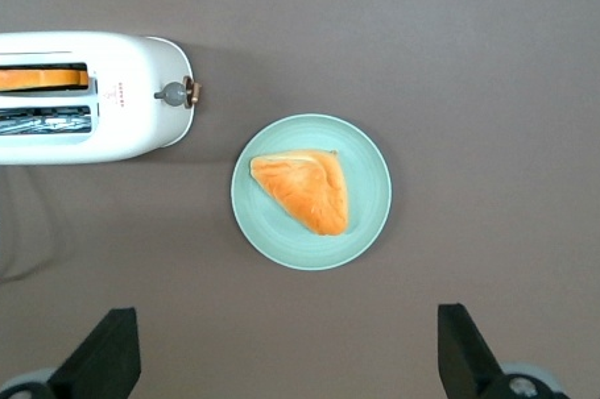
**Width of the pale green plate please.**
20.1 cm

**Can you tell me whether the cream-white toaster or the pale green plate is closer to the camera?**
the cream-white toaster

